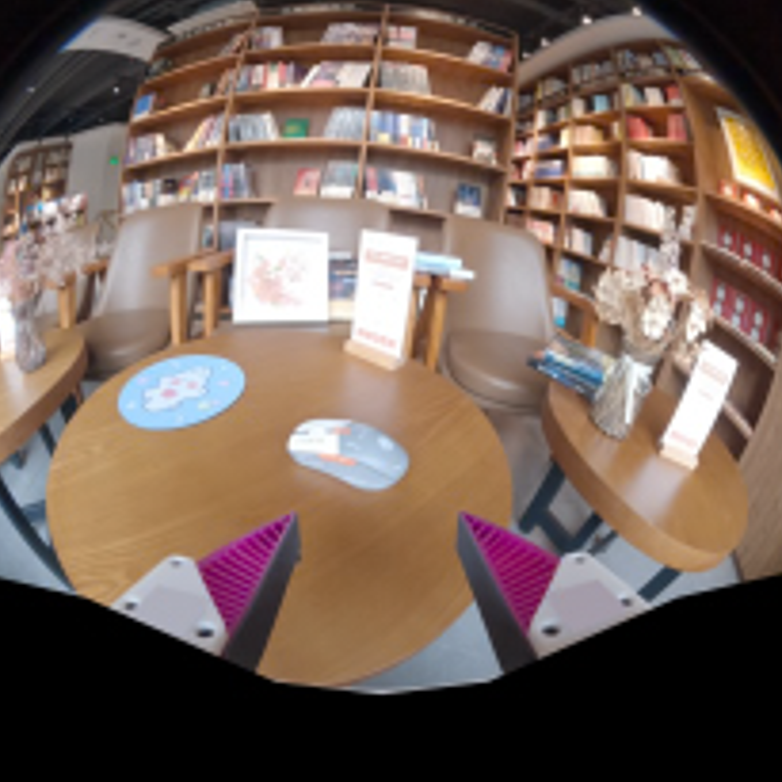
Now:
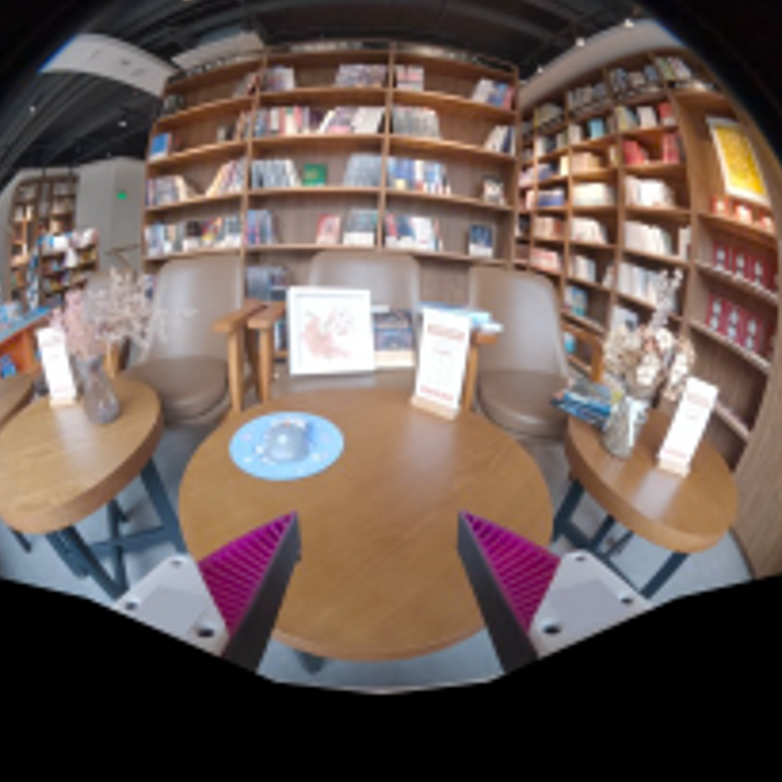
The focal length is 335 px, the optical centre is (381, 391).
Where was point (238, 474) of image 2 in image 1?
[116, 421]
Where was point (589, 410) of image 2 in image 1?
[576, 375]
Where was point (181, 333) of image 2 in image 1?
[137, 285]
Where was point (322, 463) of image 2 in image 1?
[206, 412]
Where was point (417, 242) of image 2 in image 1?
[398, 196]
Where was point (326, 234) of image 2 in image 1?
[303, 188]
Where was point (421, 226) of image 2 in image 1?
[403, 181]
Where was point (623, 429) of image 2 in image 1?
[619, 399]
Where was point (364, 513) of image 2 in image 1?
[233, 479]
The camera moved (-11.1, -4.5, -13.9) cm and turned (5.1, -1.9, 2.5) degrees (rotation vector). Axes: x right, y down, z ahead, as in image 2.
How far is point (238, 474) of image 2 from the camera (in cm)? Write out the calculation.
Same point in image 1: (116, 421)
Lens distortion: too large to triangulate
Depth ≈ 47.7 cm
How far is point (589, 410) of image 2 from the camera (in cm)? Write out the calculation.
Same point in image 1: (576, 375)
Lens distortion: too large to triangulate
Depth ≈ 72.5 cm
